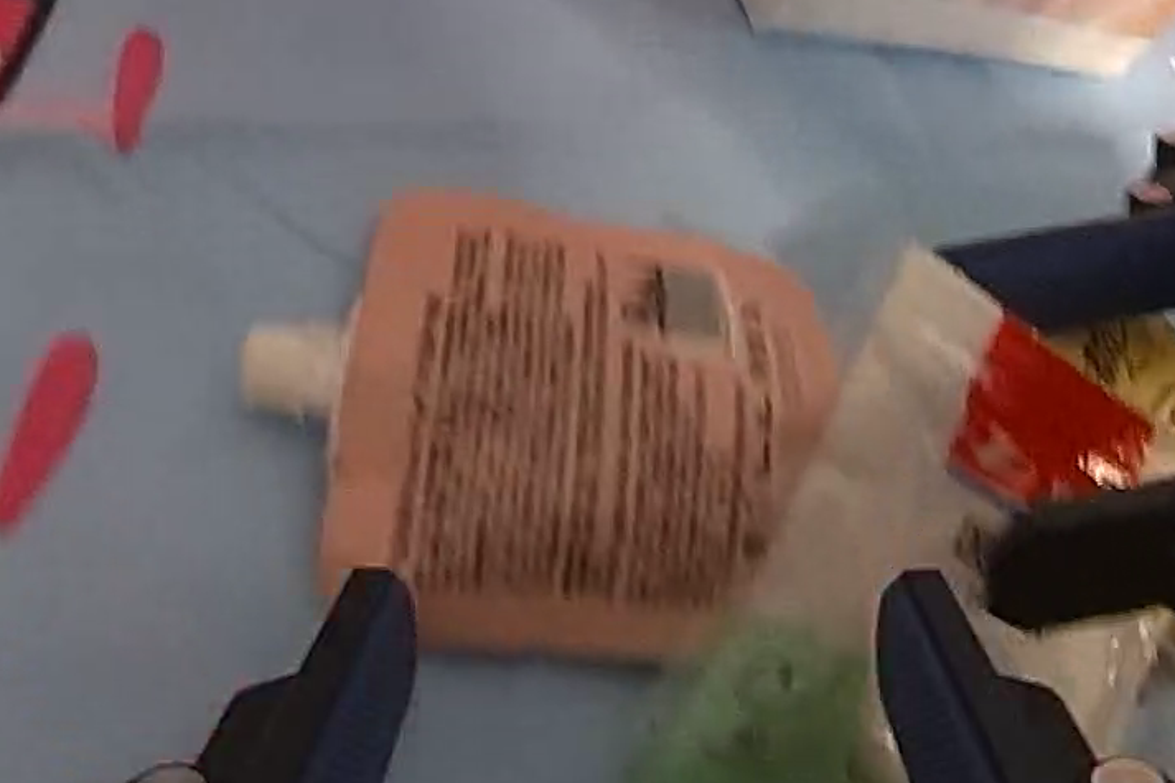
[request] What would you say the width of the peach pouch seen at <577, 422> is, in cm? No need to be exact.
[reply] 6cm
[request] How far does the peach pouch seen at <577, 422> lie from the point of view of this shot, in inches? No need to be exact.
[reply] 5in
